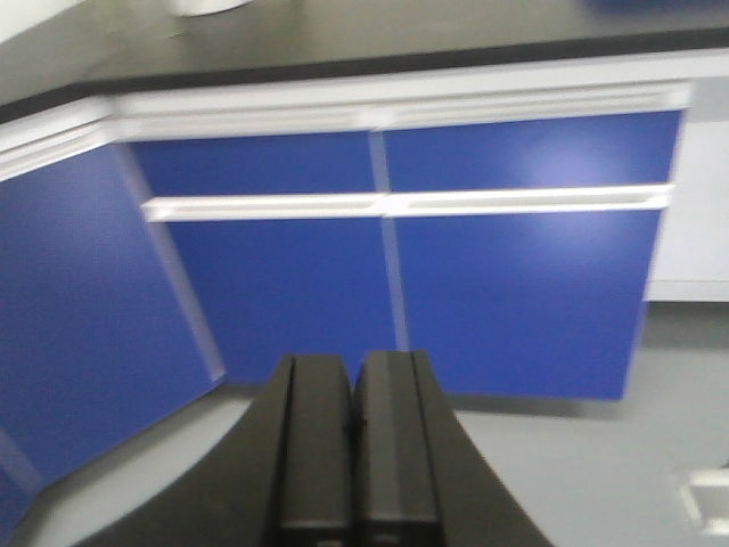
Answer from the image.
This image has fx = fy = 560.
The distance from the camera to pixel (149, 468) is 112 cm.
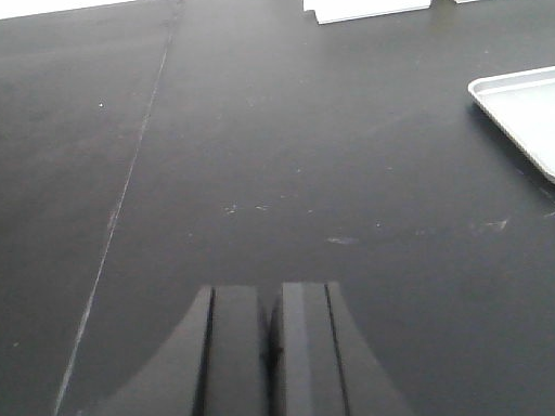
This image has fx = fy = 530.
The distance from the camera to pixel (305, 249) is 32 cm.
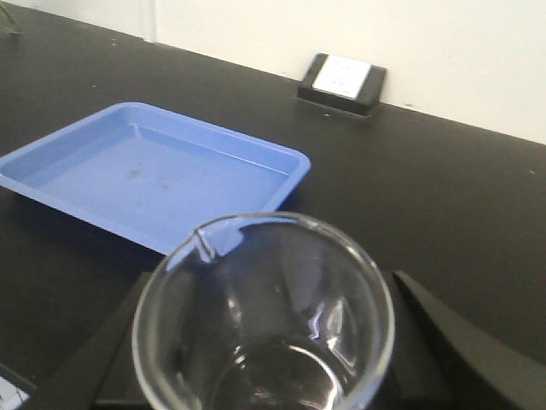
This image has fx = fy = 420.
The distance from the camera to pixel (418, 162) is 67 cm.
